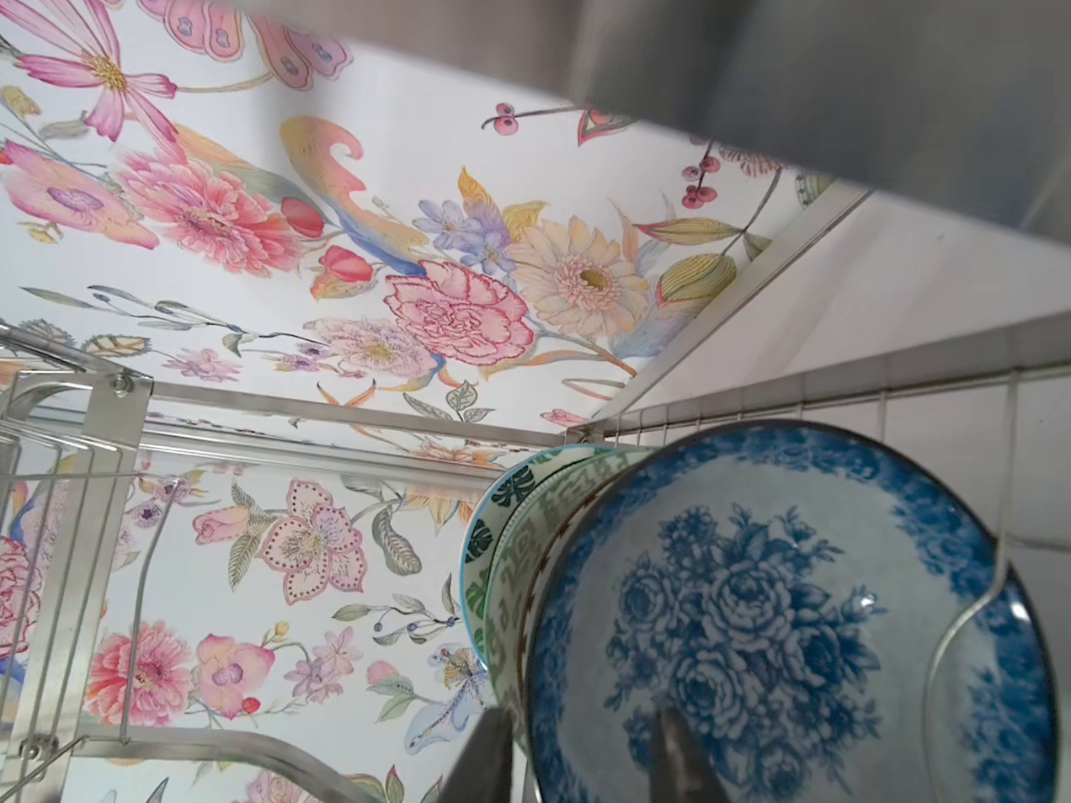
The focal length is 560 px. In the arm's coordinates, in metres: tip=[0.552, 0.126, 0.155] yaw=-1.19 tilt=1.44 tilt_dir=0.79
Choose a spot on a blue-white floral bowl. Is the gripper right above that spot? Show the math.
Blue-white floral bowl: at (766, 577)
Going straight down, the gripper lands at: (1049, 764)
Offset right in the image ≈ -0.033 m
Offset up in the image ≈ 0.049 m
Image right, in the arm's axes = (cos(yaw), sin(yaw)) = (cos(-1.19), sin(-1.19)) = (0.372, -0.928)
Image up, in the arm's axes = (-sin(yaw), cos(yaw)) = (0.928, 0.372)
Move = offset right · image right + offset up · image up = -0.033 · (0.372, -0.928) + 0.049 · (0.928, 0.372) = (0.033, 0.049) m
Goal = tip + move = (0.552, 0.126) + (0.033, 0.049) = (0.585, 0.175) m
Length of the move = √(0.033² + 0.049²) = 0.059 m
Lined up (within 0.02 m)? 0.059 ≥ 0.02, so no
